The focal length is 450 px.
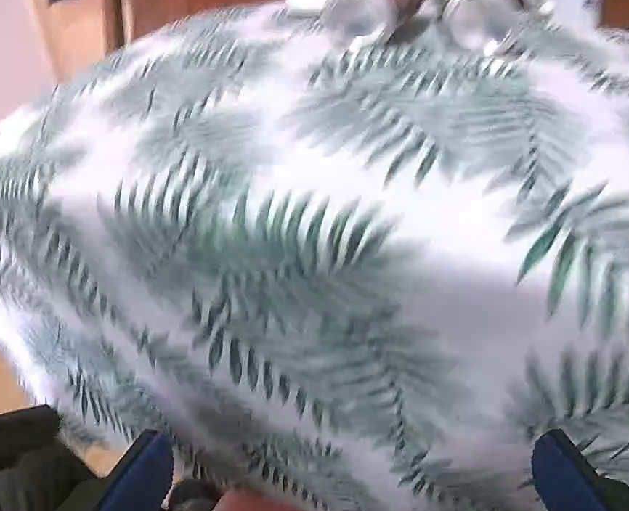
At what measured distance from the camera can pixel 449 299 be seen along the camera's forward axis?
0.147 m

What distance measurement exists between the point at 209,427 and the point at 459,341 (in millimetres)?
270

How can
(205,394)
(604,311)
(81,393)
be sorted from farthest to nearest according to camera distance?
(81,393)
(205,394)
(604,311)

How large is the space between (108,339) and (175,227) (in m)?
0.181

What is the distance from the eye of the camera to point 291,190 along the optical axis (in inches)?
6.83

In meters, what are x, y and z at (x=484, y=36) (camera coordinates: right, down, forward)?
(0.117, -0.162, 0.280)

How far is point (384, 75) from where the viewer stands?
0.270m

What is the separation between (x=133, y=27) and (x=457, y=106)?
3.442 ft

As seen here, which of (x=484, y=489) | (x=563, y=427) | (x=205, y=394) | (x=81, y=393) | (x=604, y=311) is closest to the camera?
(x=604, y=311)

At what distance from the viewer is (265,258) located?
0.179 meters

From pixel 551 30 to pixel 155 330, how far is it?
0.448 m

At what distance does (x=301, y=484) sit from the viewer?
370mm

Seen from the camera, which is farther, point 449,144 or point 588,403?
point 449,144

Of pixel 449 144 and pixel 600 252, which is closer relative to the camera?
pixel 600 252

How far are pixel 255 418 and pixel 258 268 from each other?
16.6 cm

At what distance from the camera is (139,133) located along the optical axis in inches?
10.10

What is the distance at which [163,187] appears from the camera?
196 millimetres

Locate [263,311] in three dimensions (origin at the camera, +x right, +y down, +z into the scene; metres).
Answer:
(-0.024, 0.026, 0.205)

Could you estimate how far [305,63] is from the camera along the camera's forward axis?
1.010ft

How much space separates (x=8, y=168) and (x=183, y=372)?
0.206 metres

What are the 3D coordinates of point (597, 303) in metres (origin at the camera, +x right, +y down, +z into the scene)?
(0.090, 0.013, 0.123)

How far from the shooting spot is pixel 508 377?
0.522 feet

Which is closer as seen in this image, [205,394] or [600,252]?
[600,252]
